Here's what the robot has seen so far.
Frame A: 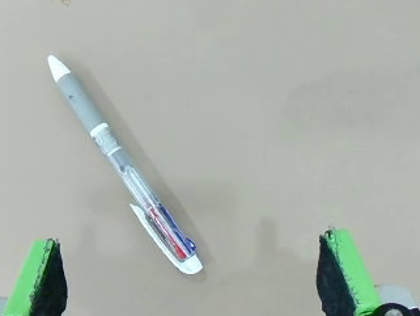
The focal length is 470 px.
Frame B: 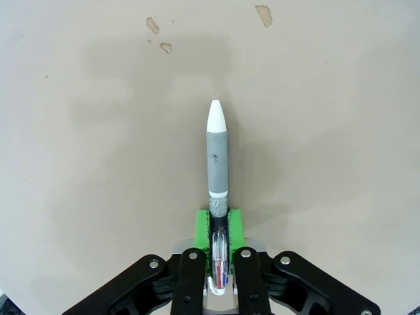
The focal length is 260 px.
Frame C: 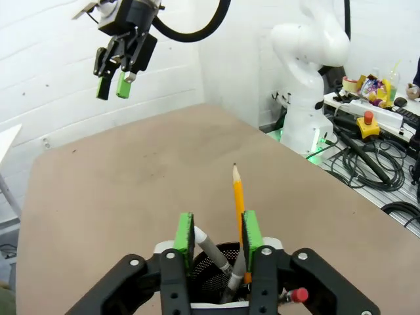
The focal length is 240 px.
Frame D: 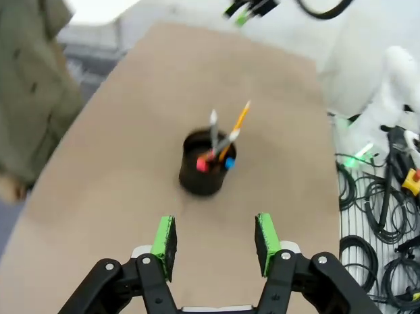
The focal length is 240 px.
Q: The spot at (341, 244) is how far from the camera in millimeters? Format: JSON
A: {"result_mm": 555}
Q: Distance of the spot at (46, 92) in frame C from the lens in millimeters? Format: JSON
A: {"result_mm": 1173}
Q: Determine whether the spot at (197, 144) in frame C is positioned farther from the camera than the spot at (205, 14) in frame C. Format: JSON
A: {"result": false}
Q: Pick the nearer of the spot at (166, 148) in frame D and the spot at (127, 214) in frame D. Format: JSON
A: {"result": "spot at (127, 214) in frame D"}
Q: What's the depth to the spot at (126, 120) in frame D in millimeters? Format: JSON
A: {"result_mm": 488}
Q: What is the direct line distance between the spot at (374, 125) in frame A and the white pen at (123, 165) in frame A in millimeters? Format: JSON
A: {"result_mm": 133}
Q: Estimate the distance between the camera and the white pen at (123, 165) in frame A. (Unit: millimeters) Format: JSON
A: {"result_mm": 242}
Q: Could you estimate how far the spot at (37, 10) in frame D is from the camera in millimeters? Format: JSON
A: {"result_mm": 361}
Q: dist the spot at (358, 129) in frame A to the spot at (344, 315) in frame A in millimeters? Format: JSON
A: {"result_mm": 138}
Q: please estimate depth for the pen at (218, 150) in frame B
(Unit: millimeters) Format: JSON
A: {"result_mm": 125}
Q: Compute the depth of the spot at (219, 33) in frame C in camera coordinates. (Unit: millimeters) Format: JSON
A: {"result_mm": 1454}
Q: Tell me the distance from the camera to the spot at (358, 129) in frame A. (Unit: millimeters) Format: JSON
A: {"result_mm": 242}
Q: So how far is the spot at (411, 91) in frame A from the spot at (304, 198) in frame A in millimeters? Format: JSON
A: {"result_mm": 82}
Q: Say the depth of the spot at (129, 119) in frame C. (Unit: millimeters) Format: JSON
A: {"result_mm": 1517}
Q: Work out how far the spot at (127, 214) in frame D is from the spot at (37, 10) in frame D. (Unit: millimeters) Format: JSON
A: {"result_mm": 473}
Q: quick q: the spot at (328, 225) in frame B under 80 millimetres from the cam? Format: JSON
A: {"result": false}
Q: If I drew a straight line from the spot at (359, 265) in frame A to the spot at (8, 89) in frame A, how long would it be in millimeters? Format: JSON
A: {"result_mm": 214}
